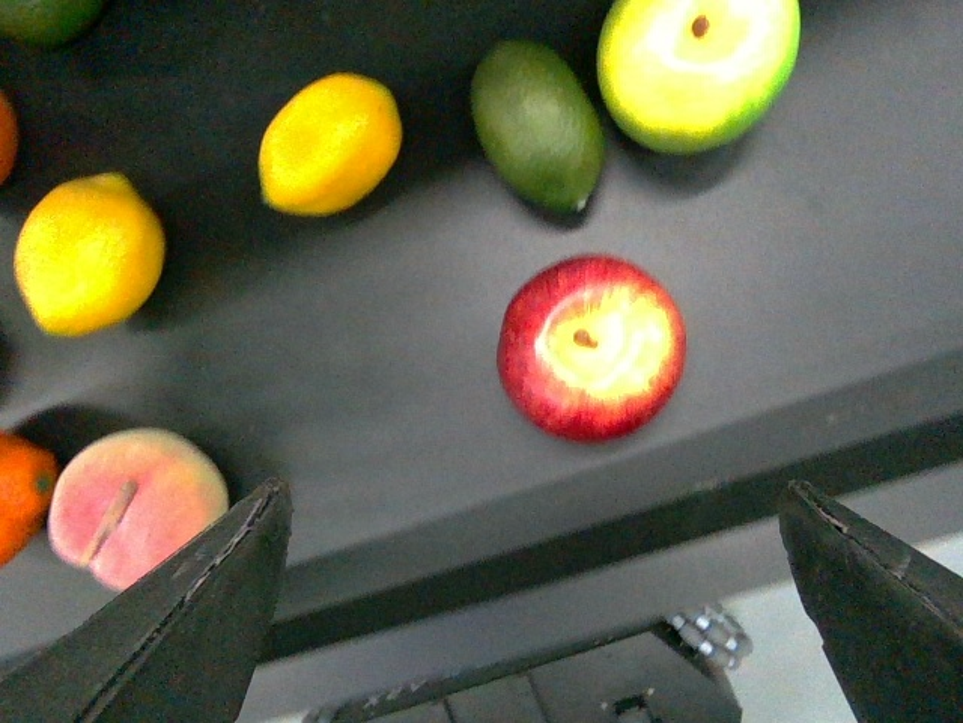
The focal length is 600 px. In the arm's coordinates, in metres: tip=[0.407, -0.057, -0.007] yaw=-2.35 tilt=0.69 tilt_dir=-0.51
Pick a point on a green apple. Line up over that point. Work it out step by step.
Green apple: at (697, 68)
Spot straight below the gripper: (582, 471)
Error right in the image ≈ 0.052 m
Error up in the image ≈ 0.172 m
Image right, in the arm's axes = (cos(yaw), sin(yaw)) = (cos(-2.35), sin(-2.35)) = (-0.703, -0.711)
Image up, in the arm's axes = (-sin(yaw), cos(yaw)) = (0.711, -0.703)
Move = error right * image right + error up * image up = 0.052 * (-0.703, -0.711) + 0.172 * (0.711, -0.703) = (0.086, -0.158) m
Target = tip + move = (0.407, -0.057) + (0.086, -0.158) = (0.493, -0.215) m
Distance to move = sqrt(0.086^2 + (-0.158)^2) = 0.180 m
Lined up before the move (within 0.02 m)? 0.180 >= 0.02, so no
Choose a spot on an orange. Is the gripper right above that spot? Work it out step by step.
Orange: at (18, 482)
Spot straight below the gripper: (582, 471)
Error right in the image ≈ -0.311 m
Error up in the image ≈ -0.014 m
Image right, in the arm's axes = (cos(yaw), sin(yaw)) = (cos(-2.35), sin(-2.35)) = (-0.703, -0.711)
Image up, in the arm's axes = (-sin(yaw), cos(yaw)) = (0.711, -0.703)
Move = error right * image right + error up * image up = -0.311 * (-0.703, -0.711) + (-0.014) * (0.711, -0.703) = (0.209, 0.231) m
Target = tip + move = (0.407, -0.057) + (0.209, 0.231) = (0.616, 0.174) m
Distance to move = sqrt(0.209^2 + 0.231^2) = 0.312 m
Lined up (within 0.02 m)? 0.312 >= 0.02, so no
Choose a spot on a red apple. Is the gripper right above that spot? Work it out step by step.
Red apple: at (592, 347)
Spot straight below the gripper: (582, 471)
Error right in the image ≈ 0.006 m
Error up in the image ≈ 0.054 m
Image right, in the arm's axes = (cos(yaw), sin(yaw)) = (cos(-2.35), sin(-2.35)) = (-0.703, -0.711)
Image up, in the arm's axes = (-sin(yaw), cos(yaw)) = (0.711, -0.703)
Move = error right * image right + error up * image up = 0.006 * (-0.703, -0.711) + 0.054 * (0.711, -0.703) = (0.034, -0.042) m
Target = tip + move = (0.407, -0.057) + (0.034, -0.042) = (0.441, -0.099) m
Distance to move = sqrt(0.034^2 + (-0.042)^2) = 0.054 m
Lined up (within 0.02 m)? 0.054 >= 0.02, so no
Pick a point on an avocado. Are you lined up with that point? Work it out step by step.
Avocado: at (537, 124)
Spot straight below the gripper: (582, 471)
Error right in the image ≈ -0.017 m
Error up in the image ≈ 0.157 m
Image right, in the arm's axes = (cos(yaw), sin(yaw)) = (cos(-2.35), sin(-2.35)) = (-0.703, -0.711)
Image up, in the arm's axes = (-sin(yaw), cos(yaw)) = (0.711, -0.703)
Move = error right * image right + error up * image up = -0.017 * (-0.703, -0.711) + 0.157 * (0.711, -0.703) = (0.124, -0.098) m
Target = tip + move = (0.407, -0.057) + (0.124, -0.098) = (0.531, -0.155) m
Distance to move = sqrt(0.124^2 + (-0.098)^2) = 0.158 m
Lined up (within 0.02 m)? 0.158 >= 0.02, so no
